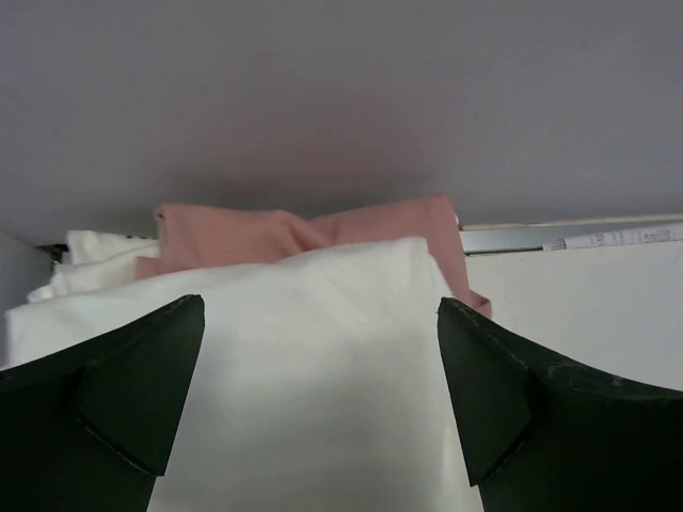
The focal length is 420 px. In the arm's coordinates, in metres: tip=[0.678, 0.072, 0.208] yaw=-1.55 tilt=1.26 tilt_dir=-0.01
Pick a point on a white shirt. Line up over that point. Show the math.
White shirt: at (310, 363)
Going straight down, the gripper lands at: (312, 339)
Error right in the picture ≈ 0.000 m
Error up in the picture ≈ -0.011 m
Picture right, in the arm's axes = (cos(yaw), sin(yaw)) = (cos(-1.55), sin(-1.55)) = (0.021, -1.000)
Picture up, in the arm's axes = (-sin(yaw), cos(yaw)) = (1.000, 0.021)
Move = error right × picture right + error up × picture up = 0.000 × (0.021, -1.000) + (-0.011) × (1.000, 0.021) = (-0.011, 0.000) m
Goal = tip + move = (0.678, 0.072) + (-0.011, 0.000) = (0.667, 0.072) m
Length of the move = √((-0.011)² + 0.000²) = 0.011 m
Lined up to begin with (within 0.02 m)? 0.011 < 0.02, so yes
